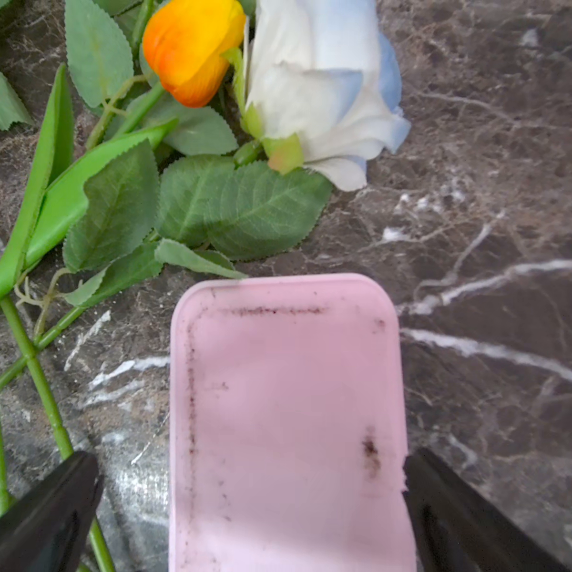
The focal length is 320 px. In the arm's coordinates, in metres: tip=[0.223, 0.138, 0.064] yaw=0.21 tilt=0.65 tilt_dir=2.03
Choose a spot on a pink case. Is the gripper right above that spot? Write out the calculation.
Pink case: pixel (289, 442)
Spot straight below the gripper: (261, 441)
Error right in the picture ≈ 0.010 m
Error up in the picture ≈ 0.000 m
Picture right, in the arm's axes = (cos(yaw), sin(yaw)) = (cos(0.21), sin(0.21)) = (0.978, 0.208)
Picture up, in the arm's axes = (-sin(yaw), cos(yaw)) = (-0.208, 0.978)
Move = error right * picture right + error up * picture up = 0.010 * (0.978, 0.208) + 0.000 * (-0.208, 0.978) = (0.010, 0.002) m
Target = tip + move = (0.223, 0.138) + (0.010, 0.002) = (0.233, 0.140) m
Distance to move = sqrt(0.010^2 + 0.002^2) = 0.010 m
Lined up (within 0.02 m)? 0.010 < 0.02, so yes
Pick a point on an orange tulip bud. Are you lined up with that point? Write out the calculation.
Orange tulip bud: pixel (193, 30)
Spot straight below the gripper: (261, 441)
Error right in the picture ≈ -0.025 m
Error up in the picture ≈ 0.151 m
Picture right, in the arm's axes = (cos(yaw), sin(yaw)) = (cos(0.21), sin(0.21)) = (0.978, 0.208)
Picture up, in the arm's axes = (-sin(yaw), cos(yaw)) = (-0.208, 0.978)
Move = error right * picture right + error up * picture up = -0.025 * (0.978, 0.208) + 0.151 * (-0.208, 0.978) = (-0.056, 0.142) m
Target = tip + move = (0.223, 0.138) + (-0.056, 0.142) = (0.167, 0.280) m
Distance to move = sqrt((-0.056)^2 + 0.142^2) = 0.153 m
Lined up (within 0.02 m)? 0.153 >= 0.02, so no
